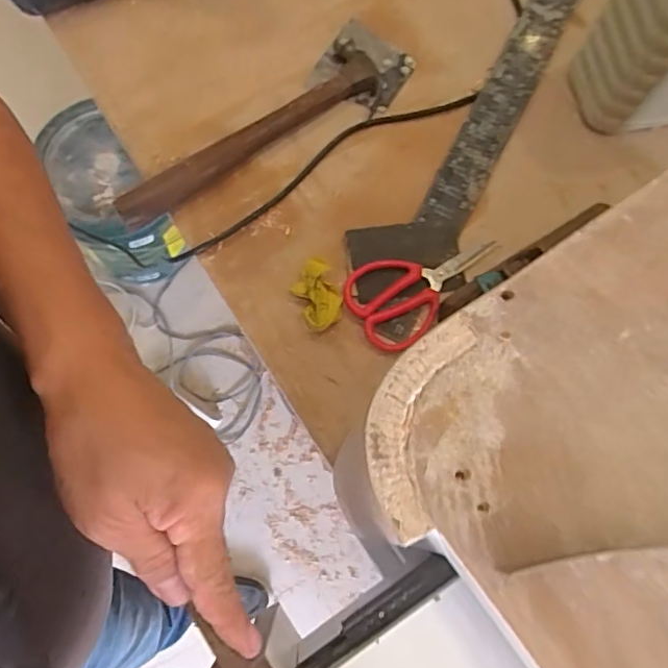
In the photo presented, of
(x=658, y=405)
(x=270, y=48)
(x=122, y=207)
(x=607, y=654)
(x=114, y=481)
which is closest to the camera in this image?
(x=114, y=481)

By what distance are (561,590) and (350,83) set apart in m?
0.543

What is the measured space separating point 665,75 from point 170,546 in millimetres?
606

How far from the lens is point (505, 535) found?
0.971ft

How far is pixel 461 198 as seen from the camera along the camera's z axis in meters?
0.633

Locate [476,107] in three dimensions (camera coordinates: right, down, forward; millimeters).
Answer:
(150, -242, 671)

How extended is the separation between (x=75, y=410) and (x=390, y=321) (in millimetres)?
377

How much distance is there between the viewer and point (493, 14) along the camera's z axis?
718 millimetres

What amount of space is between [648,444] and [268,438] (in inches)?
40.83

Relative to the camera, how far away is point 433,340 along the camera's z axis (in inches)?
12.87

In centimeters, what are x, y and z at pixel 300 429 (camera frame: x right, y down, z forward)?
(-8.1, 21.9, 130.0)

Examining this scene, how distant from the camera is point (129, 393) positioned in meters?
0.260

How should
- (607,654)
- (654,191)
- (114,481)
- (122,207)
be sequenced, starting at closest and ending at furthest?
(114,481) < (607,654) < (654,191) < (122,207)

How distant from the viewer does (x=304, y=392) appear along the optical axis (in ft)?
1.852

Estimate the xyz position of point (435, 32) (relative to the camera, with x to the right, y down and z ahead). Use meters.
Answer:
(0.111, -0.345, 0.715)

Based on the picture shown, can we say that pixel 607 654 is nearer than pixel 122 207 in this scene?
Yes

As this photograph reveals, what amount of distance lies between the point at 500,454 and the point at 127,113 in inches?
21.40

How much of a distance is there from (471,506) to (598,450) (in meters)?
0.074

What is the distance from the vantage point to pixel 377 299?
0.587 m

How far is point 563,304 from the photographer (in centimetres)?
34.0

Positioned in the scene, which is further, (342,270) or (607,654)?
(342,270)

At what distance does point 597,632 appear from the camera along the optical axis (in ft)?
0.939

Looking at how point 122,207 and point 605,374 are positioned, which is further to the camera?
point 122,207
